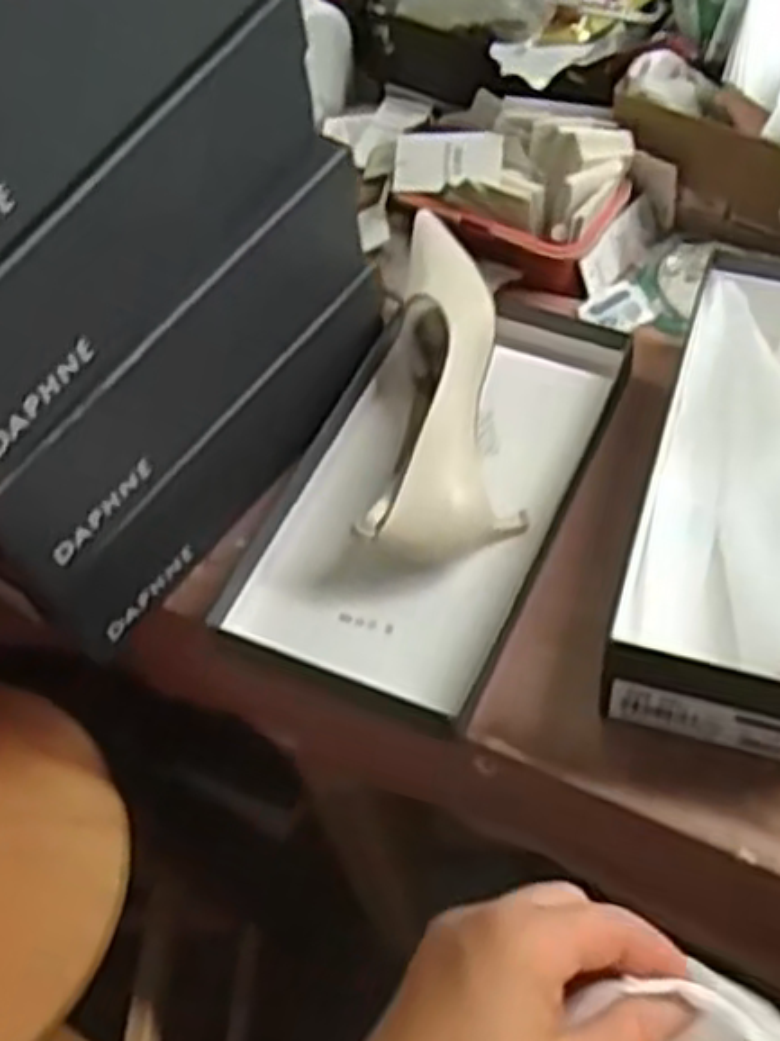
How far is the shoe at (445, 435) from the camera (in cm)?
76.0
